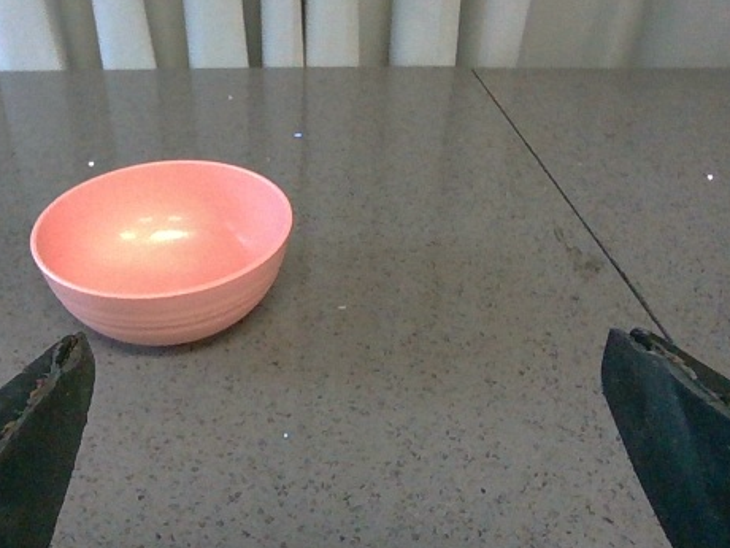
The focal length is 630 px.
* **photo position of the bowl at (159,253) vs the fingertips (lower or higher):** higher
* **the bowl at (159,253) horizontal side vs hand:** left
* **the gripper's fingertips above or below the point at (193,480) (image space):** above
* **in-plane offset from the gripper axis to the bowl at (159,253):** 3.3 in left, then 6.1 in down
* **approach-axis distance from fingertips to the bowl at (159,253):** 9.8 in
